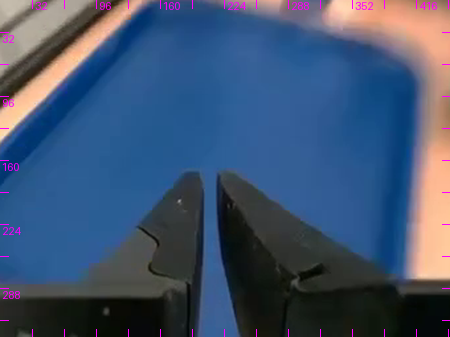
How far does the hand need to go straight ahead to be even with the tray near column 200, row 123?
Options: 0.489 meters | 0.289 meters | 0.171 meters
0.289 meters
